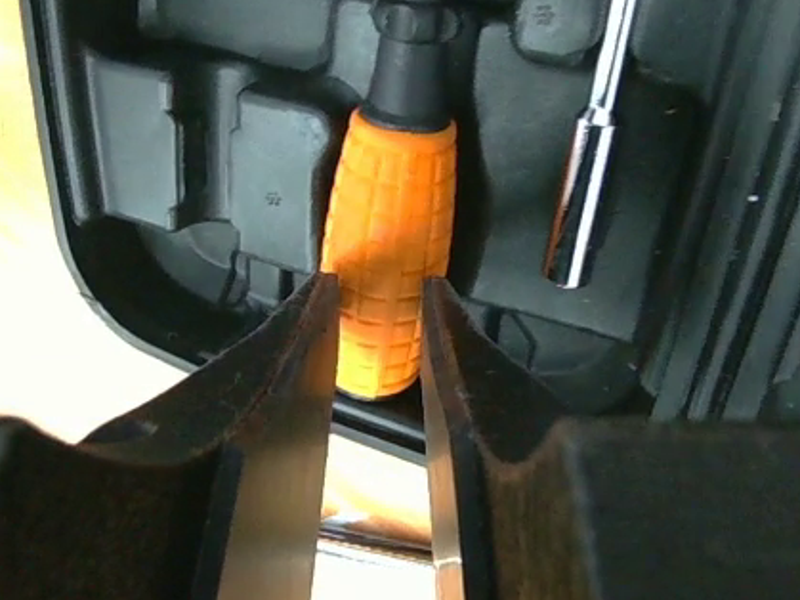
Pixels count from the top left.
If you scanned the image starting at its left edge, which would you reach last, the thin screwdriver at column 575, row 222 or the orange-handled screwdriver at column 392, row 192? the thin screwdriver
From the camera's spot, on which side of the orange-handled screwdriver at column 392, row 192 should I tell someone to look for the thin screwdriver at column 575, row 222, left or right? right
